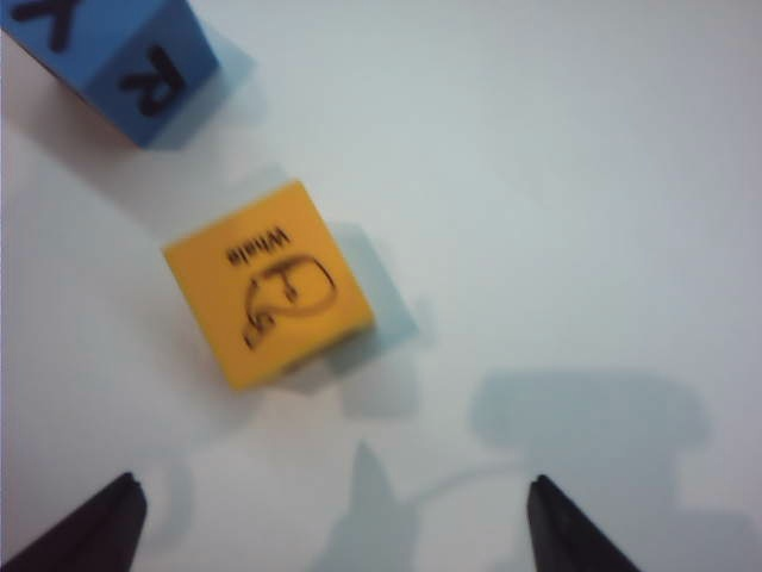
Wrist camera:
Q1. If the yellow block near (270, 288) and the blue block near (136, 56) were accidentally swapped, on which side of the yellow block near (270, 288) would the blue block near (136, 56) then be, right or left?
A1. Right.

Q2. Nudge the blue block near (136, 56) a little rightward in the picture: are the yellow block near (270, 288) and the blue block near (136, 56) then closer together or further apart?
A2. Closer together.

